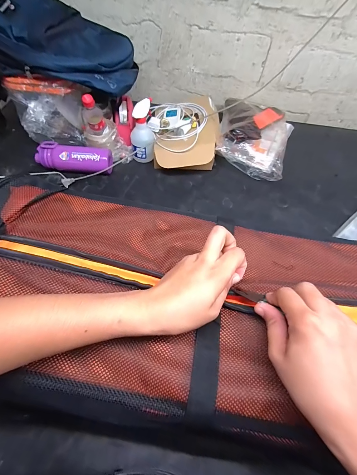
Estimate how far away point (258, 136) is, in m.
0.794
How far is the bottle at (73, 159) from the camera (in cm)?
75.3
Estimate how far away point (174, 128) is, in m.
0.798
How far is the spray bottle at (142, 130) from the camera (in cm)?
77.1
